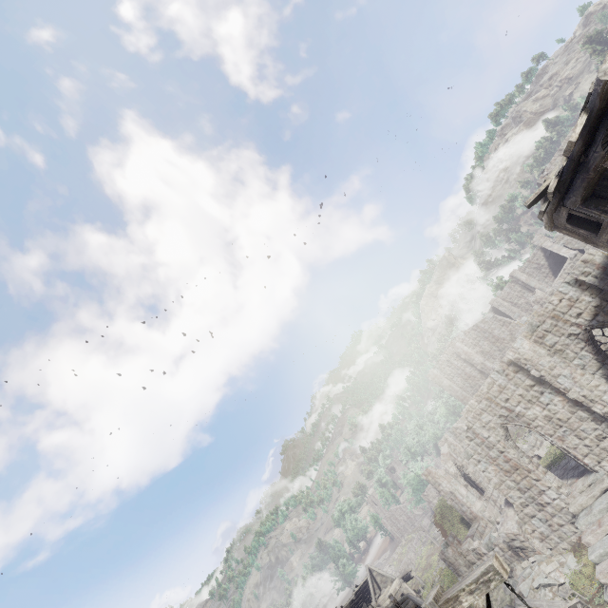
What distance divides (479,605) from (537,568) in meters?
18.6

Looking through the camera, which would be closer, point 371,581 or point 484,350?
point 484,350

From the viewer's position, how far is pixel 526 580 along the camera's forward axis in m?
16.0

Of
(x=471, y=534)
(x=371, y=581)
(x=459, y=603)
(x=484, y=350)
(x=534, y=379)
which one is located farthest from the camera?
(x=371, y=581)

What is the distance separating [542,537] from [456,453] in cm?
1171

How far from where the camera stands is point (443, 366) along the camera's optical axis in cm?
3894

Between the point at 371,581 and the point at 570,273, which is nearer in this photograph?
the point at 570,273

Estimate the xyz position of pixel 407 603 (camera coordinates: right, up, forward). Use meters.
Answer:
(7.47, -21.72, 22.03)

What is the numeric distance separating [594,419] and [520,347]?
4.35 meters

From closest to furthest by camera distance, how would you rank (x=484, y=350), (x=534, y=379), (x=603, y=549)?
(x=603, y=549)
(x=534, y=379)
(x=484, y=350)

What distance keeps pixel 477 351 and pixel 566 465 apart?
1840cm

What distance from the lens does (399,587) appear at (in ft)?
125

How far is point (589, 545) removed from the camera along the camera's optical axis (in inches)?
527

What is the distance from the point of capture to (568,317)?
580 inches

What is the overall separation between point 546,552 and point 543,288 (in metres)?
31.6

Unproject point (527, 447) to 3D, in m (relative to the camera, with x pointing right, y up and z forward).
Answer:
(18.41, -11.84, 25.02)

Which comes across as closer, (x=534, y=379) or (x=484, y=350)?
(x=534, y=379)

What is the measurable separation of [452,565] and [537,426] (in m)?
11.5

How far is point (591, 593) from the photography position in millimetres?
12797

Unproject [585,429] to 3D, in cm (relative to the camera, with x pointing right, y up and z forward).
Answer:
(1369, -612, 1477)

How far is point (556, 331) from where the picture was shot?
595 inches

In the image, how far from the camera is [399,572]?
2041 inches

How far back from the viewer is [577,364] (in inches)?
580
